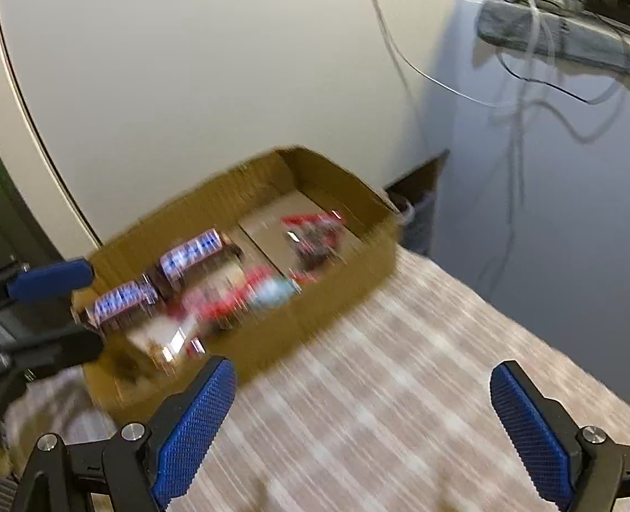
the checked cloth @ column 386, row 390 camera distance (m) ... 0.213
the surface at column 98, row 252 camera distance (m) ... 0.278
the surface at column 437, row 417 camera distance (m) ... 0.193
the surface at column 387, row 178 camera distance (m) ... 0.578
